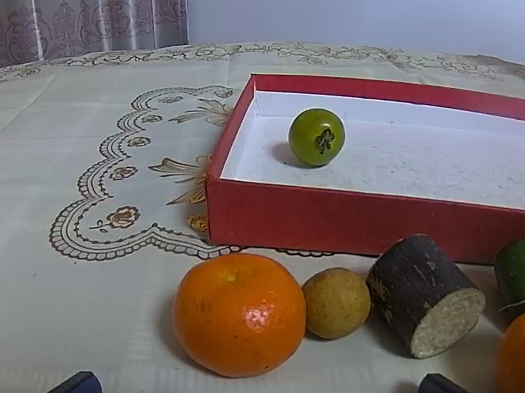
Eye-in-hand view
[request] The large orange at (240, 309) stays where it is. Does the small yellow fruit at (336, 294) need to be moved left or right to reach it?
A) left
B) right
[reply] A) left
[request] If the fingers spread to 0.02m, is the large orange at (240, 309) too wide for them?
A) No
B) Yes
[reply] B) Yes
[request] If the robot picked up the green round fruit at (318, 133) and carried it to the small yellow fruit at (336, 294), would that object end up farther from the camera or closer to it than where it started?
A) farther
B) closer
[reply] B) closer
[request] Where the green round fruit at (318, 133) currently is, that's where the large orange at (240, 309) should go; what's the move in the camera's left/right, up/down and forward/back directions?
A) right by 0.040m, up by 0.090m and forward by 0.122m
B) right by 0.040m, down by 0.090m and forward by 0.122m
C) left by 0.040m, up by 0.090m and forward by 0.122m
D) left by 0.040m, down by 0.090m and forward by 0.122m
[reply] A) right by 0.040m, up by 0.090m and forward by 0.122m
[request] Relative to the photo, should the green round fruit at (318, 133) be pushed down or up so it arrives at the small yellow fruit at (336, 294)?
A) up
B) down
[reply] B) down
